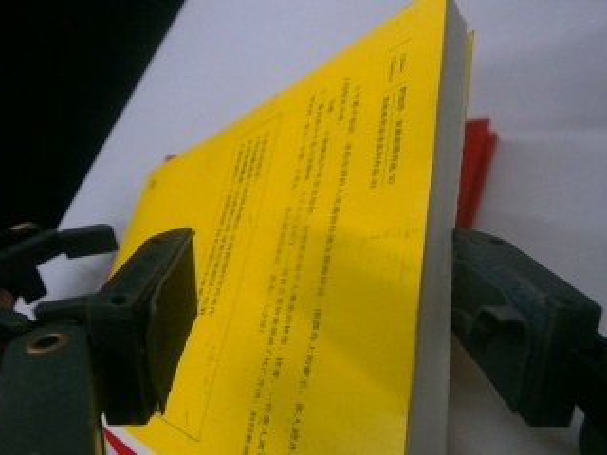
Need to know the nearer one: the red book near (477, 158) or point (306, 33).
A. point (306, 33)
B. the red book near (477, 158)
B. the red book near (477, 158)
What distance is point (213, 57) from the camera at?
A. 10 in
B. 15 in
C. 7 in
B. 15 in
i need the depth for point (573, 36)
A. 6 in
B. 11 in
A. 6 in
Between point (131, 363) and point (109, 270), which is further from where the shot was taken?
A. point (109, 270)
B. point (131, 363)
A. point (109, 270)
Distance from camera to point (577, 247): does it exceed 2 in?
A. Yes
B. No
A. Yes
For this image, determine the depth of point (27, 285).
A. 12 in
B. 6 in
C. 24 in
A. 12 in
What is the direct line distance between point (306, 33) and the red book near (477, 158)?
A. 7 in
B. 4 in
A. 7 in
